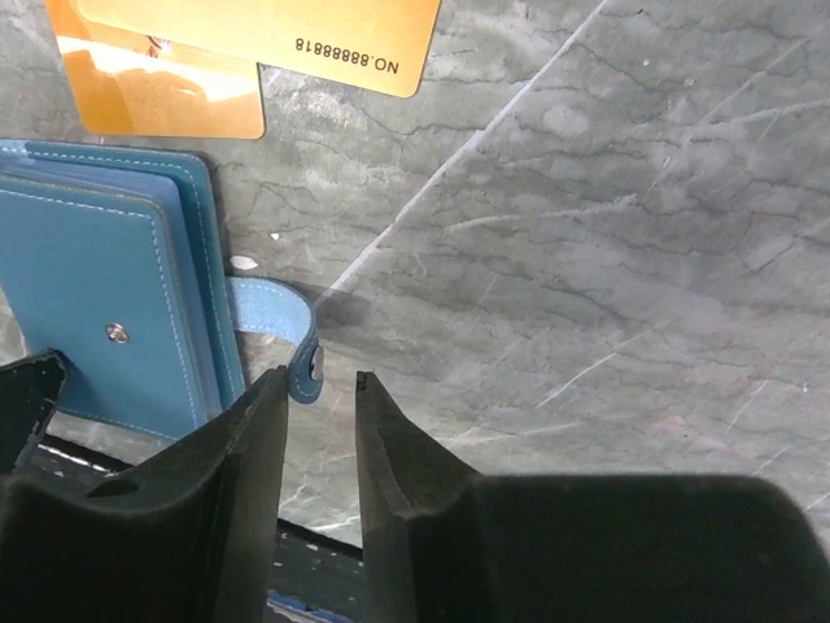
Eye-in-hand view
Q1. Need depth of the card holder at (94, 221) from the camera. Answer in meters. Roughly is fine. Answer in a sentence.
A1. The distance between the lens and the card holder at (94, 221) is 0.15 m.

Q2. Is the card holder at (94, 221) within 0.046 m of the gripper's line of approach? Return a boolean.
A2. False

